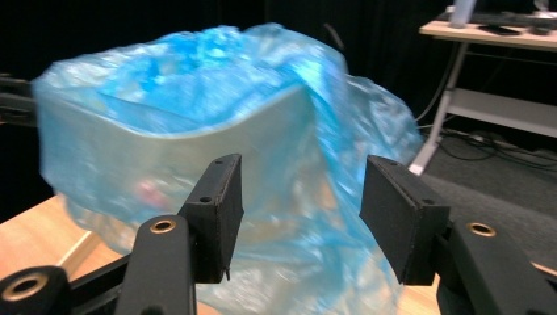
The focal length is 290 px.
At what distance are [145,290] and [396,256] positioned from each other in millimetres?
63

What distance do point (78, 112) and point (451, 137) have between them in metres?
2.07

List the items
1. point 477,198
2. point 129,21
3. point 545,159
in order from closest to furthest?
point 129,21 < point 477,198 < point 545,159

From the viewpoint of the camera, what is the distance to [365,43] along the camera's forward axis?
1.90m

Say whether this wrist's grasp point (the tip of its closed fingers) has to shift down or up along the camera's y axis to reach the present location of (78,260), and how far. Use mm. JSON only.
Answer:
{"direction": "down", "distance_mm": 148}

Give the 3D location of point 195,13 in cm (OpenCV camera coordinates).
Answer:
(-39.6, -68.7, 135.7)

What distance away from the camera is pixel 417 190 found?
0.245 ft

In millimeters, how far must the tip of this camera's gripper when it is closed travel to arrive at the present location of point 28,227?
579

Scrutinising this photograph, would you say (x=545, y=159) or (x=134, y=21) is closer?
(x=134, y=21)

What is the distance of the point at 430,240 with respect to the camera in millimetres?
70

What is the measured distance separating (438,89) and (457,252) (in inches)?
77.65

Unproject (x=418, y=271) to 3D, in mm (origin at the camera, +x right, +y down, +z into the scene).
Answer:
(36, 29, 73)

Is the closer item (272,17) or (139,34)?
(139,34)

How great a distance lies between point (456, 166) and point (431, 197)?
178.7 cm

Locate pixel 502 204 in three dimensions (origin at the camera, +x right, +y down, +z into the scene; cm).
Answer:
(105.2, 22.0, 132.7)

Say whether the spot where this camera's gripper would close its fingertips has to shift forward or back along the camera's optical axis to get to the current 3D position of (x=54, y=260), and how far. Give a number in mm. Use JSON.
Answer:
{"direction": "forward", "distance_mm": 315}

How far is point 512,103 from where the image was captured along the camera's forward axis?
4.626 ft

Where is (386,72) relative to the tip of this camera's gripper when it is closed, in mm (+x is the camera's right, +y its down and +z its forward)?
(729, -579, 1816)

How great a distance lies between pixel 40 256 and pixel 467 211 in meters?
1.50

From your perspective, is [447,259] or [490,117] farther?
[490,117]

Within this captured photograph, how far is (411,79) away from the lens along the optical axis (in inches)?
72.61

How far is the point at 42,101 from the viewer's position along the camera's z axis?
18.4cm

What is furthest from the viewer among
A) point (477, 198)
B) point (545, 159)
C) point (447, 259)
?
point (545, 159)

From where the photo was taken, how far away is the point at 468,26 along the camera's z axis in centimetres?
113.4

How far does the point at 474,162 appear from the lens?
1.60 m

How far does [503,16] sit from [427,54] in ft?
1.75

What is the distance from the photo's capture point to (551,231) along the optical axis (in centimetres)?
119.1
